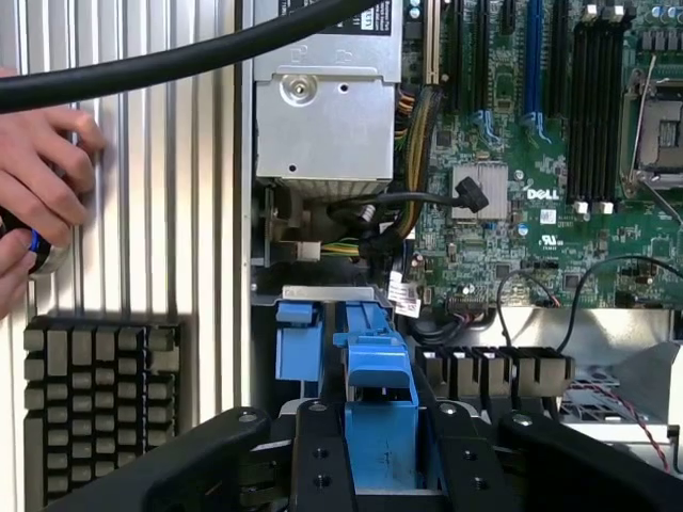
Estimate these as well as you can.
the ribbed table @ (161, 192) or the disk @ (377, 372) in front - The disk
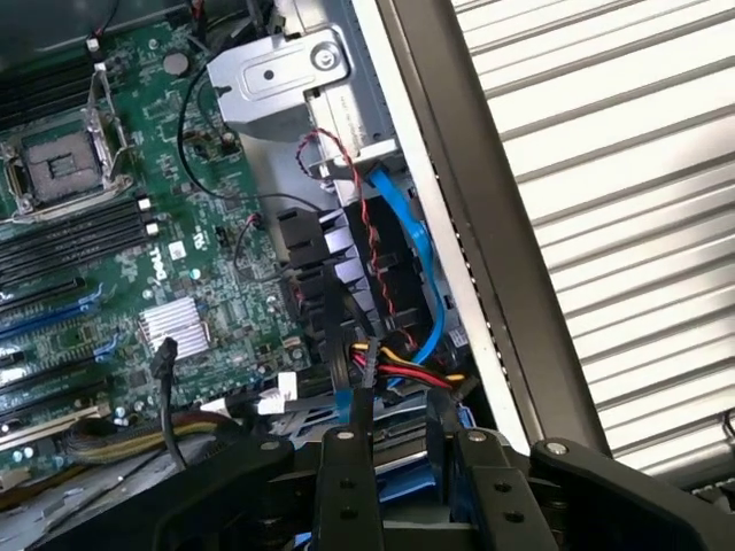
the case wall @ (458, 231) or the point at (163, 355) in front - The case wall @ (458, 231)
